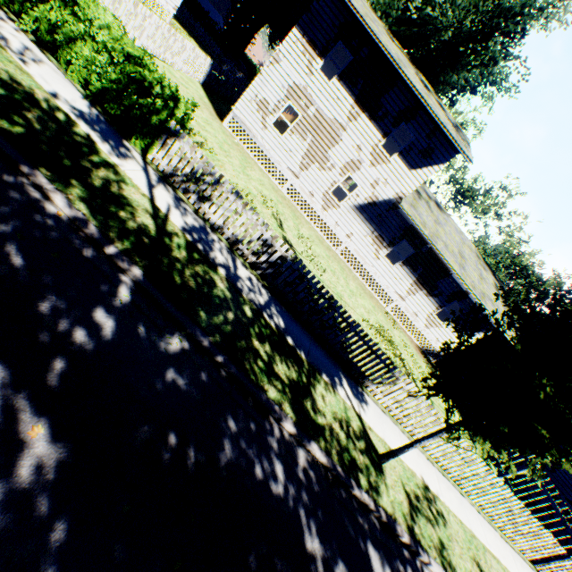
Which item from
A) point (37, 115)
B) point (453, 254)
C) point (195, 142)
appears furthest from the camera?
point (453, 254)

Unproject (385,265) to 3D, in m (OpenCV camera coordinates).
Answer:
(6.12, -1.24, 17.58)

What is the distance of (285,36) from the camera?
56.8 meters

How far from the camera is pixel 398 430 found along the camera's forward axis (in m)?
8.73

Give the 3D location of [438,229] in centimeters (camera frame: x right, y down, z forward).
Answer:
(914, -340, 1716)

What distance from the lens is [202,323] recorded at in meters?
5.34

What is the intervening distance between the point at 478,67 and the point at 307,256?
77.7 feet

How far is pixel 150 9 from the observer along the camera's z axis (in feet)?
74.1

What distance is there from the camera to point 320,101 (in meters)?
15.2

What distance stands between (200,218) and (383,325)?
11799mm

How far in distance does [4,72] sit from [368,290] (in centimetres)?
1732

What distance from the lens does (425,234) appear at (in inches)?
601

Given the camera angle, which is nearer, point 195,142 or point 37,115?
point 37,115

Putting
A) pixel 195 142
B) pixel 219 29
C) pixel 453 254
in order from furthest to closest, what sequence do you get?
pixel 219 29, pixel 453 254, pixel 195 142

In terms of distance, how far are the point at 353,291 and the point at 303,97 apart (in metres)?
10.7

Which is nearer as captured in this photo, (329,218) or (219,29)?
(329,218)

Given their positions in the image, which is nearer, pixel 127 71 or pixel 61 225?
pixel 61 225

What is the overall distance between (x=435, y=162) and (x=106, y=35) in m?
14.7

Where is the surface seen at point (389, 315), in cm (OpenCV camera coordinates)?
(661, 192, 1831)

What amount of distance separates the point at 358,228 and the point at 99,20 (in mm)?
13875

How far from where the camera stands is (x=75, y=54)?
6828 millimetres

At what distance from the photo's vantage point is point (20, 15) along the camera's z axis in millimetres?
7117

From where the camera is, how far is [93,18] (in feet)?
21.6
